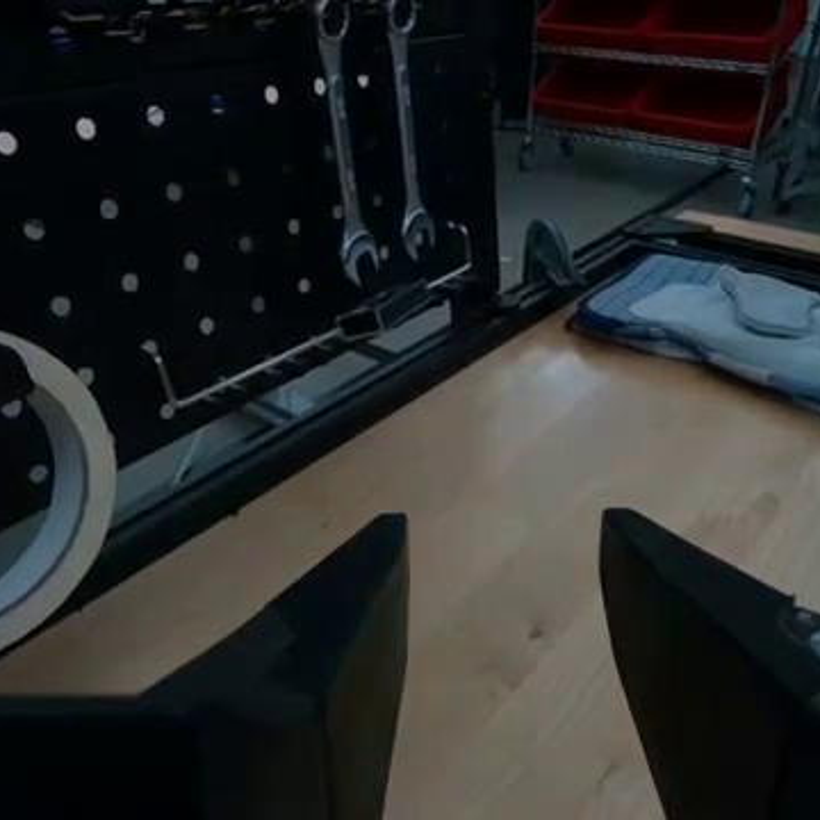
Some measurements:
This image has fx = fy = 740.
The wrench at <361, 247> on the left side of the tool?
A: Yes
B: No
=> A
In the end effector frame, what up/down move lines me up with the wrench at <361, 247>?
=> 0.005 meters up
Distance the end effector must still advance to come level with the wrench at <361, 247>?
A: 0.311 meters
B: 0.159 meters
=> A
